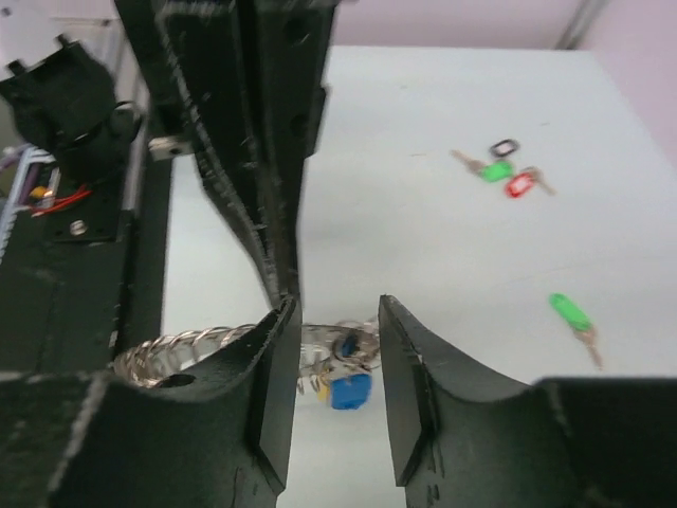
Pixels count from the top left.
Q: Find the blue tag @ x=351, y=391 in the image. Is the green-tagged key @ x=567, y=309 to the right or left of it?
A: Right.
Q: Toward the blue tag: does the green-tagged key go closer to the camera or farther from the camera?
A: Closer.
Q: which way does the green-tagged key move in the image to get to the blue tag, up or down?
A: Down.
